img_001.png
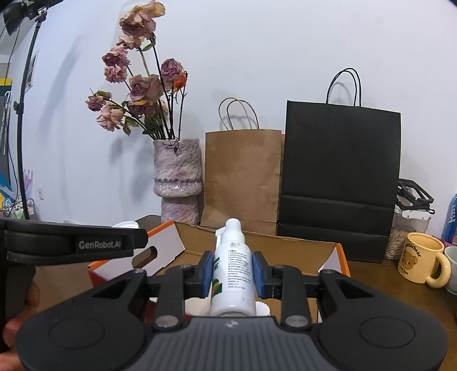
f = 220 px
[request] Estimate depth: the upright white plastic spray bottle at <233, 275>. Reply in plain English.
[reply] Somewhere near 11.1 centimeters.
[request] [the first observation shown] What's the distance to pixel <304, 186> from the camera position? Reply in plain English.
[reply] Maybe 44.1 centimeters.
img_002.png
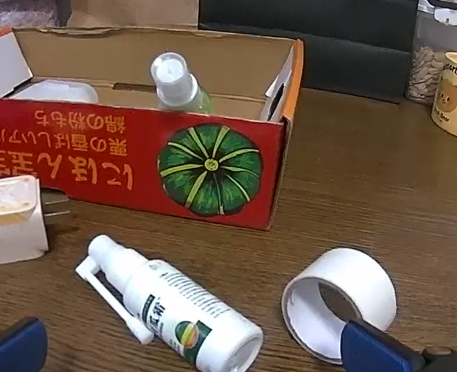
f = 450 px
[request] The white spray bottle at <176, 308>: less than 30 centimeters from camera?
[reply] yep
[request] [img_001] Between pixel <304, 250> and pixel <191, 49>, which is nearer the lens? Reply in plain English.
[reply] Pixel <304, 250> is the nearer one.
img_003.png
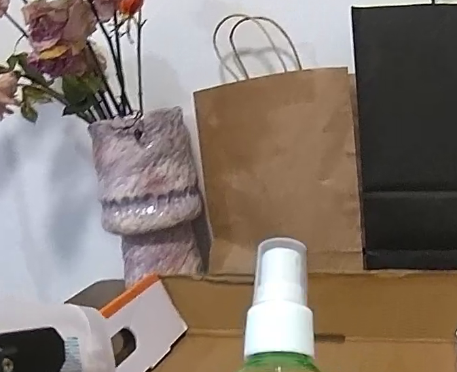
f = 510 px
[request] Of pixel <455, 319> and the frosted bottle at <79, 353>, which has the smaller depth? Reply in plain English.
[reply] The frosted bottle at <79, 353> is the nearer one.
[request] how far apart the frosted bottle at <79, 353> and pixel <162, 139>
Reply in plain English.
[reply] Around 45.3 centimeters.
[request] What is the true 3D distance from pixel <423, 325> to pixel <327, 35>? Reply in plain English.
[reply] Best guess: 37.7 centimeters.
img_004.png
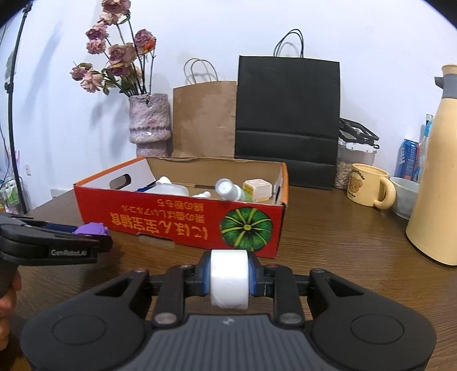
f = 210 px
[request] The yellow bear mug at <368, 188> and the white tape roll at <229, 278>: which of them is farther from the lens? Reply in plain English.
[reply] Farther: the yellow bear mug
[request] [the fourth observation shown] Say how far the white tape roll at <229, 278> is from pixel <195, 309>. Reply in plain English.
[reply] It's about 9.2 centimeters.
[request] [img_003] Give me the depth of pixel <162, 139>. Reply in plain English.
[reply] Pixel <162, 139> sits about 62.3 centimeters away.
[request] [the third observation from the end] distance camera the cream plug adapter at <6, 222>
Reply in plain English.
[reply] Somewhere near 21.7 centimeters.
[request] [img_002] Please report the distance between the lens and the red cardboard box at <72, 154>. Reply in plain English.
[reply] Roughly 26.6 centimeters.
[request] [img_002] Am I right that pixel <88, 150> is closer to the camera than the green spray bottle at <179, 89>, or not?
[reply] nope
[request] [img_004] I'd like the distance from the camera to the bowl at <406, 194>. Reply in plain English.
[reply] It's 31.9 centimeters away.
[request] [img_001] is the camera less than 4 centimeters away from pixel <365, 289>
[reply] nope
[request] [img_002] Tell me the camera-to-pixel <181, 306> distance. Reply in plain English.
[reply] The camera is 17.9 centimeters from pixel <181, 306>.
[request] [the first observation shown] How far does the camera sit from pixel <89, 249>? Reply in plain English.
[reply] It's 9.9 centimeters away.
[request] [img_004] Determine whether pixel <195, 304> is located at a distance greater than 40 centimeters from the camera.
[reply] nope
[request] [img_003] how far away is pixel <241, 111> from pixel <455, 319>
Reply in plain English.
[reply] About 35.5 centimeters.
